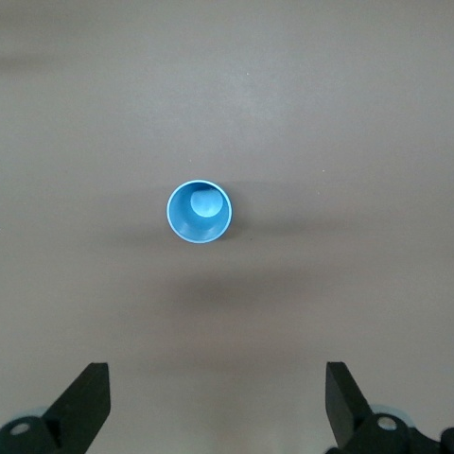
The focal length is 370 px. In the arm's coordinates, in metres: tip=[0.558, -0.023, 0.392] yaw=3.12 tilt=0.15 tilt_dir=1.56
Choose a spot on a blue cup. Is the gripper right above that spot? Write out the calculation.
Blue cup: pixel (200, 210)
Going straight down, the gripper lands at: (234, 210)
Gap right in the image ≈ -0.051 m
Gap up in the image ≈ 0.002 m
Image right, in the arm's axes = (cos(yaw), sin(yaw)) = (cos(3.12), sin(3.12)) = (-1.000, 0.022)
Image up, in the arm's axes = (-sin(yaw), cos(yaw)) = (-0.022, -1.000)
Move = gap right × image right + gap up × image up = -0.051 × (-1.000, 0.022) + 0.002 × (-0.022, -1.000) = (0.051, -0.003) m
Goal = tip + move = (0.558, -0.023) + (0.051, -0.003) = (0.609, -0.026) m
Distance to move = √(0.051² + (-0.003)²) = 0.051 m
Lined up (within 0.02 m)? 0.051 ≥ 0.02, so no
